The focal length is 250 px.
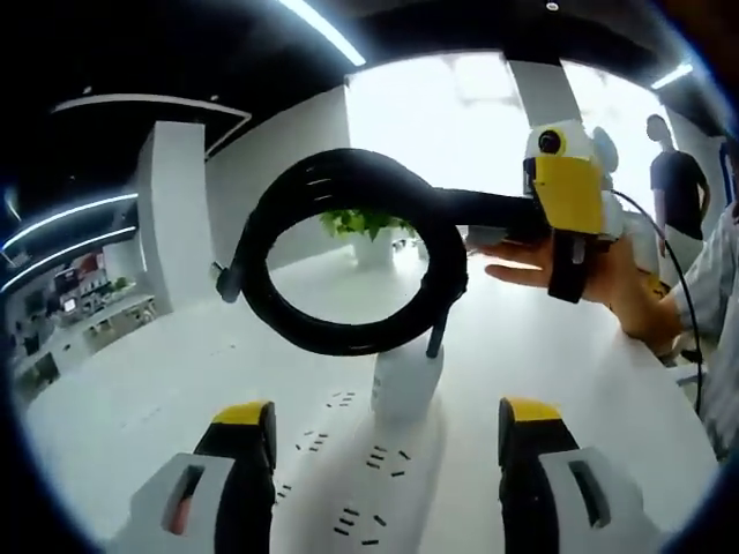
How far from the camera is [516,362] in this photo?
22.2cm

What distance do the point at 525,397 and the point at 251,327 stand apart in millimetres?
449

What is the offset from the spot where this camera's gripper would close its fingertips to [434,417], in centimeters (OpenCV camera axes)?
(4.1, 4.0, 3.2)

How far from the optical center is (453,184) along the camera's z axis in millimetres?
2048

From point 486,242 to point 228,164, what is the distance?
3.632m

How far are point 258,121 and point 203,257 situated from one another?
6.038 ft

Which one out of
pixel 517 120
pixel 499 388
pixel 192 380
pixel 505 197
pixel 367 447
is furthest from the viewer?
pixel 517 120

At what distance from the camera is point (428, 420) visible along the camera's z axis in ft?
0.483

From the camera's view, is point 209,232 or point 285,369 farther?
point 209,232

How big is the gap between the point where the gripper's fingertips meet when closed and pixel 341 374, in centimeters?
14.1

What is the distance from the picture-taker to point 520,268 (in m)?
0.186

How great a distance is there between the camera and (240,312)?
1.681 feet

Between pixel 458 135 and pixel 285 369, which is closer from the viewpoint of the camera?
pixel 285 369

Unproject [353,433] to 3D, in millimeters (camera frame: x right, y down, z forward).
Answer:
(-18, 94, 142)

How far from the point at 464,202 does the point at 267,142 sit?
10.202 feet

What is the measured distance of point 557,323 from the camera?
0.278m

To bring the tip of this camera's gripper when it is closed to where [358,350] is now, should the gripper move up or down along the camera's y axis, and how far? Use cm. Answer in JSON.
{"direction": "up", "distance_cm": 2.1}

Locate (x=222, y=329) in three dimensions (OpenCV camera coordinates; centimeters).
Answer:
(-32.4, 7.7, 42.1)

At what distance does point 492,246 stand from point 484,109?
2.443 meters

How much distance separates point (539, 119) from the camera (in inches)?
58.98

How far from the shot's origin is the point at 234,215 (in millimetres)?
2745

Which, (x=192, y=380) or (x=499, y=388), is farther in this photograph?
(x=192, y=380)

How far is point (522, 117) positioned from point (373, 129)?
4.955 feet

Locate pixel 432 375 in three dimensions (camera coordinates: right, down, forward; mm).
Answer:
(30, 49, 136)

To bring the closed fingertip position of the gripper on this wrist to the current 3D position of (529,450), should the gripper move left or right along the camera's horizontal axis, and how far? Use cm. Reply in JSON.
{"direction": "right", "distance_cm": 5.1}

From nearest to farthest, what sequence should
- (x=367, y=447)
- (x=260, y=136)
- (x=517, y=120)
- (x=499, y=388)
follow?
(x=367, y=447) → (x=499, y=388) → (x=517, y=120) → (x=260, y=136)

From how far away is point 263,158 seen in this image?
239.0 cm
